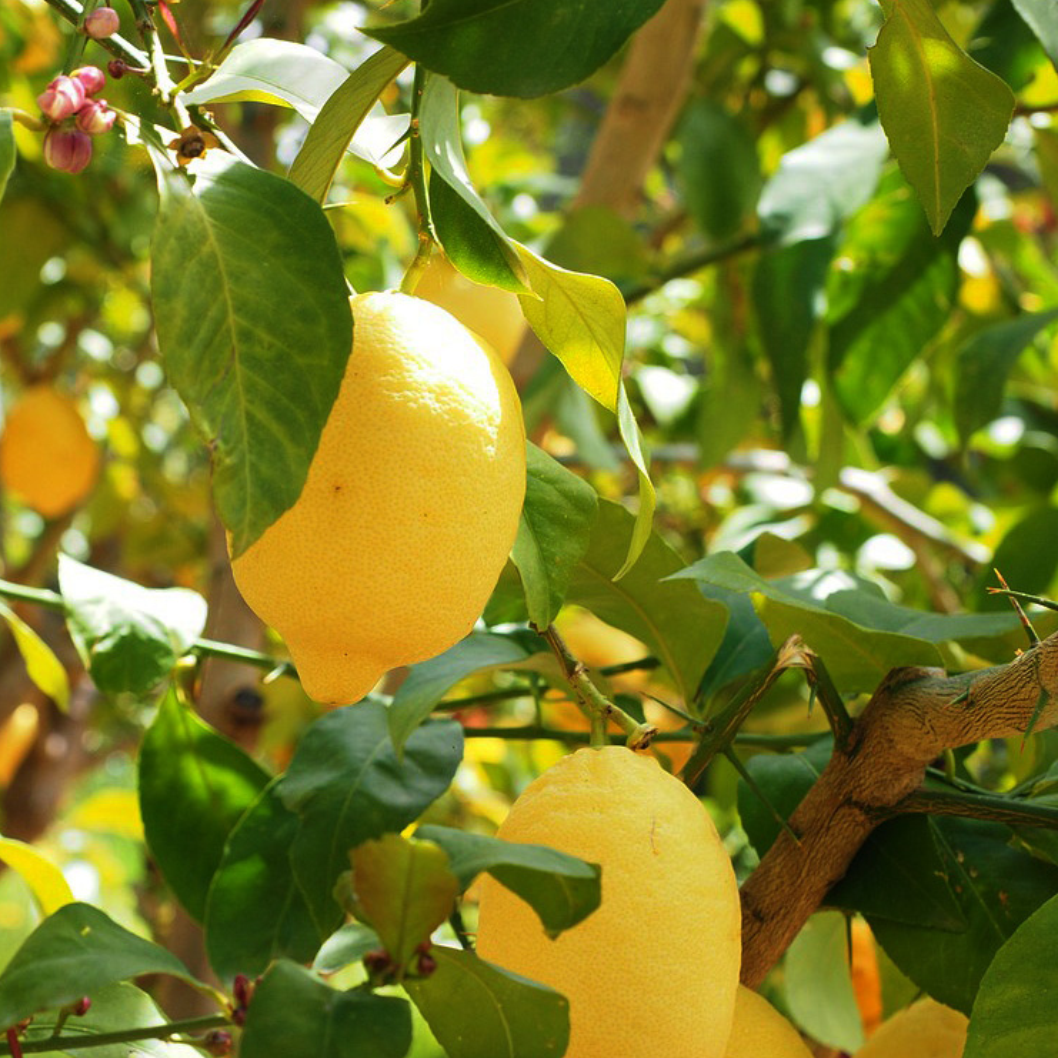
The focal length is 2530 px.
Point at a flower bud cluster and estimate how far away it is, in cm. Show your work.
Position in the image: (74, 116)
Opposite edges: (62, 173), (99, 7)
Size in pixels = sqrt((99 - 62)**2 + (173 - 7)**2) = 170 px
Real size ~ 4.0 cm
Depth = focal length * real size / size in pixels = 2530 * 4.0 / 170 = 59.5 cm
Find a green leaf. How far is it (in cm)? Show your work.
Position in the image: (252, 331)
Opposite edges: (236, 163), (257, 538)
Size in pixels = sqrt((257 - 236)**2 + (538 - 163)**2) = 376 px
Real size ~ 8.4 cm
Depth = focal length * real size / size in pixels = 2530 * 8.4 / 376 = 56.5 cm
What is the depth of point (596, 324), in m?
0.620
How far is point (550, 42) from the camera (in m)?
0.575
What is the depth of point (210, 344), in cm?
56.6
